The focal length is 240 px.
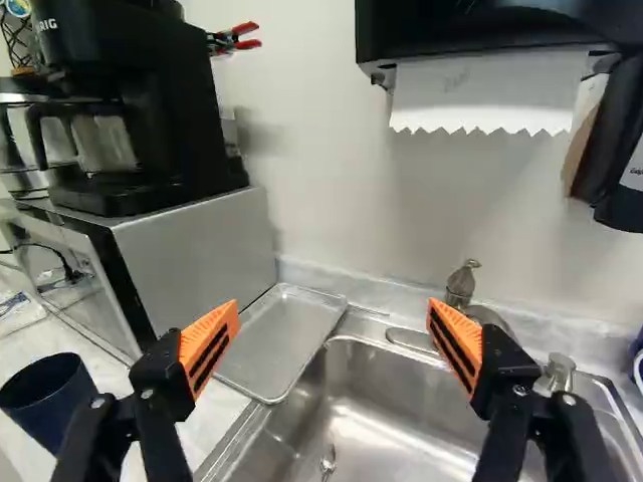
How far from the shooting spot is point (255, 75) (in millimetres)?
539

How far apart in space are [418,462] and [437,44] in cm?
69.9

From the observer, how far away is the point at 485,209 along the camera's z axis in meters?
0.462

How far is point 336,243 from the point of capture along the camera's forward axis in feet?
2.066

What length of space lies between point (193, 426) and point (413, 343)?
1.400 feet

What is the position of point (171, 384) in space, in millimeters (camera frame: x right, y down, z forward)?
(-73, 61, 108)

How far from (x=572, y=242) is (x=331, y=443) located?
2.054 ft

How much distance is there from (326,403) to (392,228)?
0.443m

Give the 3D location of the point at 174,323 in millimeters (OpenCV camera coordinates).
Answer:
(-298, 138, 451)

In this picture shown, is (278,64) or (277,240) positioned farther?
(277,240)

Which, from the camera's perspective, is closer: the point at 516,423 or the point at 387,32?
the point at 516,423

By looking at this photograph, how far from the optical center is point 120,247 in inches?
13.53

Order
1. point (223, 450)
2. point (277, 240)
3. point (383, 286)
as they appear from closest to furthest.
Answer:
point (223, 450) → point (383, 286) → point (277, 240)

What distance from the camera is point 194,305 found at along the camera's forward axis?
1.605 feet

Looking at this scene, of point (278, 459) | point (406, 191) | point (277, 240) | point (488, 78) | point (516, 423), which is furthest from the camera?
point (277, 240)

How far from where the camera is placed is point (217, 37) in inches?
16.99

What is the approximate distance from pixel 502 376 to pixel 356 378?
499 millimetres

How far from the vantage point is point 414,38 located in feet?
0.827

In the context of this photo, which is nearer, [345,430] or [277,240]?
[345,430]

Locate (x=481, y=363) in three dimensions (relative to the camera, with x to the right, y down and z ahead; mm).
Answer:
(73, 54, 115)

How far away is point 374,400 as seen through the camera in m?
0.547

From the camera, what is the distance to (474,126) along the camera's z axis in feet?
0.924

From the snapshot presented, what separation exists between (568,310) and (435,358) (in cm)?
28.2
